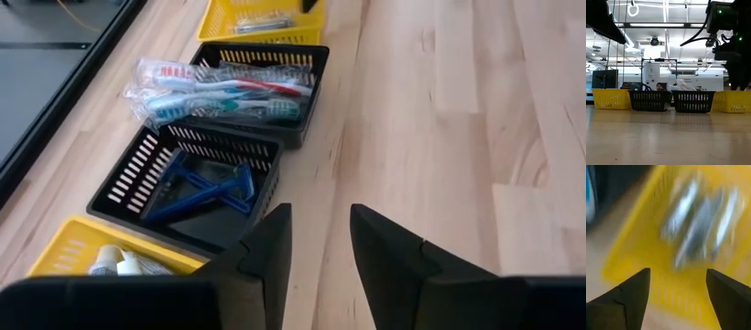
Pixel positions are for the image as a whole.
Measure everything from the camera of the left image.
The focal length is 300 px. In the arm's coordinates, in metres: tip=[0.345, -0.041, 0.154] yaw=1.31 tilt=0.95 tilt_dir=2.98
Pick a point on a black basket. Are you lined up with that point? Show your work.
Black basket: at (188, 183)
Going straight down, the gripper lands at: (338, 299)
Gap right in the picture ≈ -0.150 m
Gap up in the picture ≈ 0.119 m
Picture right, in the arm's axes = (cos(yaw), sin(yaw)) = (cos(1.31), sin(1.31)) = (0.258, 0.966)
Picture up, in the arm's axes = (-sin(yaw), cos(yaw)) = (-0.966, 0.258)
Move = gap right · picture right + gap up · picture up = -0.150 · (0.258, 0.966) + 0.119 · (-0.966, 0.258) = (-0.154, -0.114) m
New position = tip + move = (0.345, -0.041) + (-0.154, -0.114) = (0.191, -0.155) m
Length of the move = √((-0.154)² + (-0.114)²) = 0.192 m
Lined up (within 0.02 m)? 0.192 ≥ 0.02, so no
